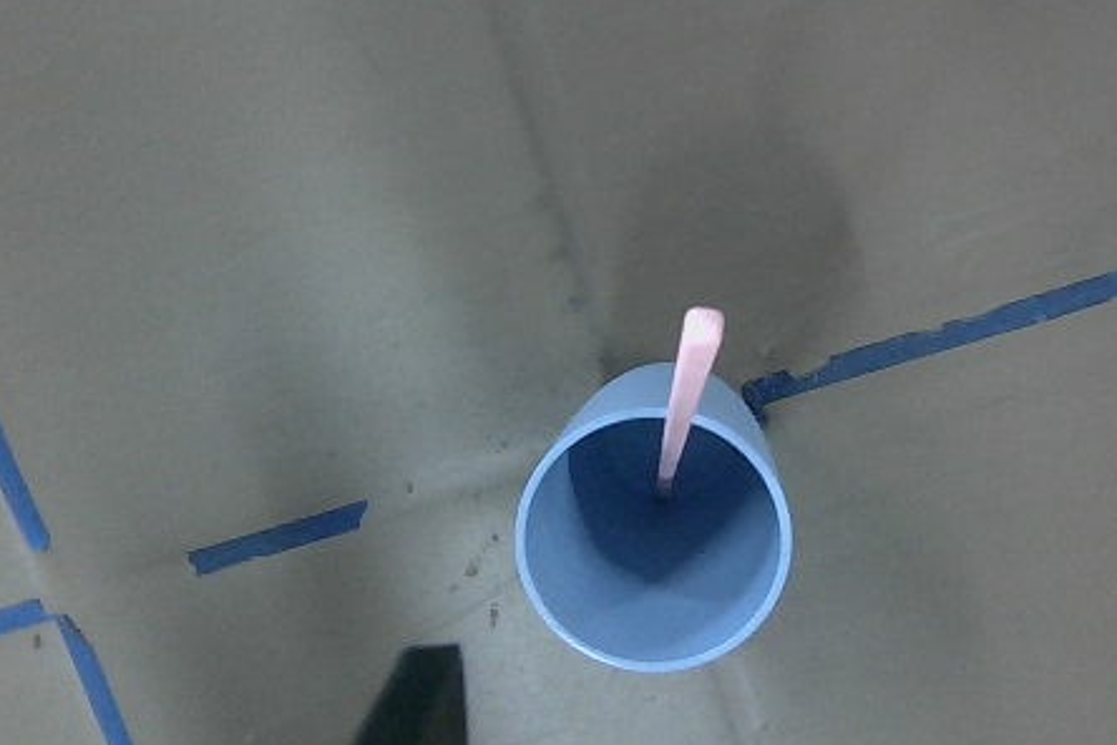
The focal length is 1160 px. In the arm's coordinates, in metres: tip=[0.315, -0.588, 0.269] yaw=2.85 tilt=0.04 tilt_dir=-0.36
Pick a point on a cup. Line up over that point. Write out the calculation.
Cup: pixel (650, 547)
Where the gripper would land: (777, 344)
Gap right in the picture ≈ -0.044 m
Gap up in the picture ≈ -0.064 m
Picture right, in the arm's axes = (cos(yaw), sin(yaw)) = (cos(2.85), sin(2.85)) = (-0.958, 0.287)
Picture up, in the arm's axes = (-sin(yaw), cos(yaw)) = (-0.287, -0.958)
Move = gap right × picture right + gap up × picture up = -0.044 × (-0.958, 0.287) + (-0.064) × (-0.287, -0.958) = (0.061, 0.049) m
Target = tip + move = (0.315, -0.588) + (0.061, 0.049) = (0.376, -0.539) m
Length of the move = √(0.061² + 0.049²) = 0.078 m
Lined up to begin with (within 0.02 m)? 0.078 ≥ 0.02, so no
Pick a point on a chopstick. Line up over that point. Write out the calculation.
Chopstick: pixel (690, 378)
Where the gripper would land: (777, 344)
Gap right in the picture ≈ -0.025 m
Gap up in the picture ≈ 0.008 m, ignoring height (the point only appears below the landing spot because of the viewpoint)
Picture right, in the arm's axes = (cos(yaw), sin(yaw)) = (cos(2.85), sin(2.85)) = (-0.958, 0.287)
Picture up, in the arm's axes = (-sin(yaw), cos(yaw)) = (-0.287, -0.958)
Move = gap right × picture right + gap up × picture up = -0.025 × (-0.958, 0.287) + 0.008 × (-0.287, -0.958) = (0.022, -0.015) m
Target = tip + move = (0.315, -0.588) + (0.022, -0.015) = (0.337, -0.603) m
Length of the move = √(0.022² + (-0.015)²) = 0.027 m
Lined up to begin with (within 0.02 m)? 0.027 ≥ 0.02, so no
